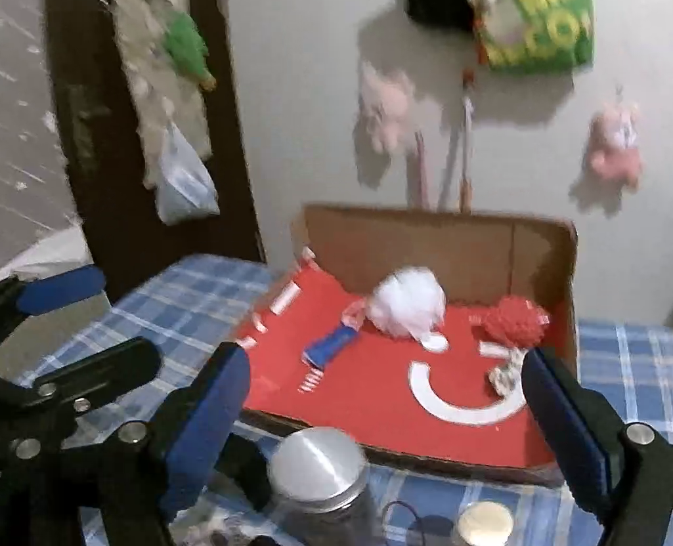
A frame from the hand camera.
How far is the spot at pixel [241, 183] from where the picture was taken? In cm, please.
Approx. 167.0 cm
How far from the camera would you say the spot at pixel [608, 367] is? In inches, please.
Approx. 15.0 in
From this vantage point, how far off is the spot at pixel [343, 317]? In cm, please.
Approx. 54.3 cm
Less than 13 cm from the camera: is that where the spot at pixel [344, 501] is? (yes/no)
No
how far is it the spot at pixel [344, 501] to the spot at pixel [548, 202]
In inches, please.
Approx. 49.3 in
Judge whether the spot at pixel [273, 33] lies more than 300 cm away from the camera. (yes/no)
No
